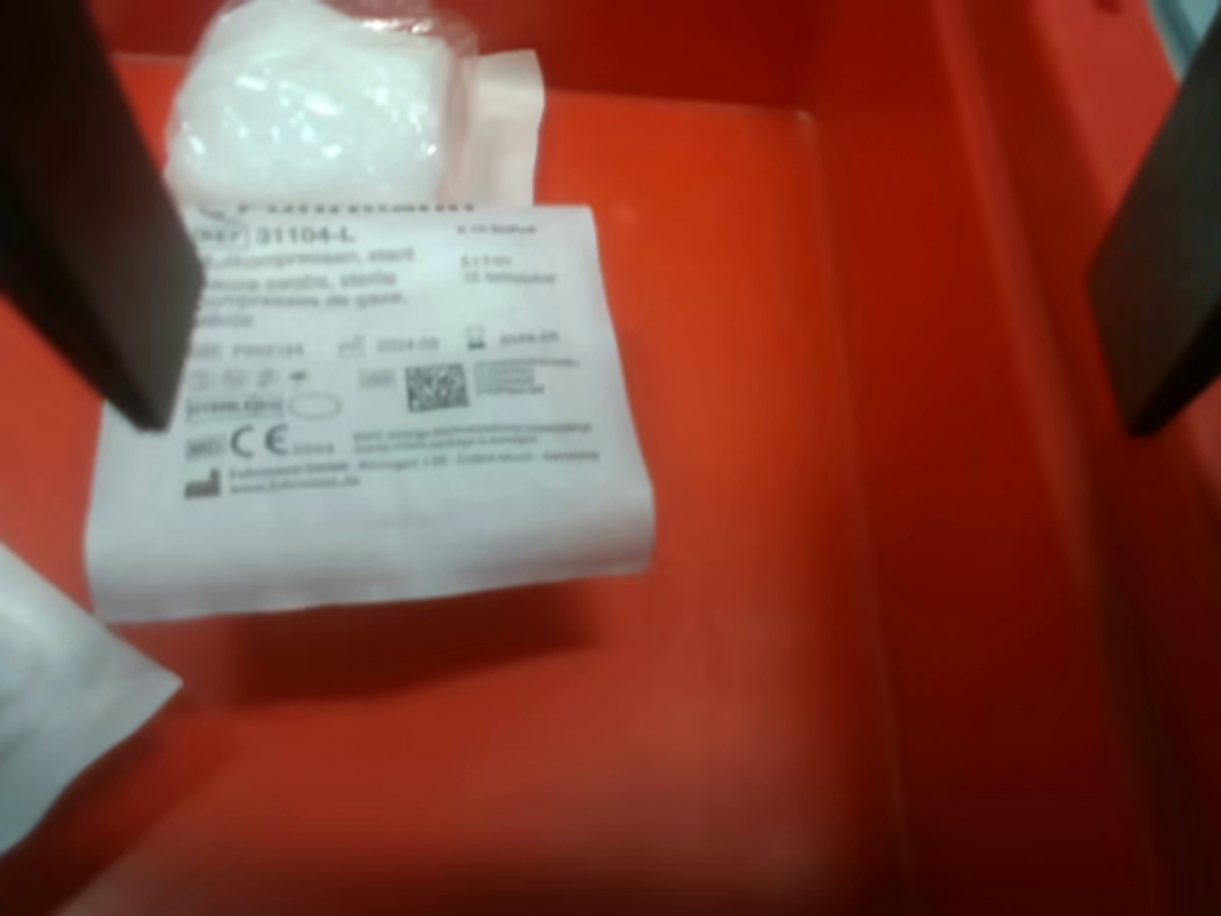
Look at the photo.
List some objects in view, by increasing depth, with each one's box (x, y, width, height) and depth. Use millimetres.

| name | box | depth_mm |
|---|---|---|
| white gauze packet | [0, 544, 181, 311] | 157 |
| white gauze packet | [86, 208, 568, 414] | 160 |
| red plastic bin | [0, 0, 1221, 916] | 164 |
| white gauze packet | [166, 0, 309, 204] | 197 |

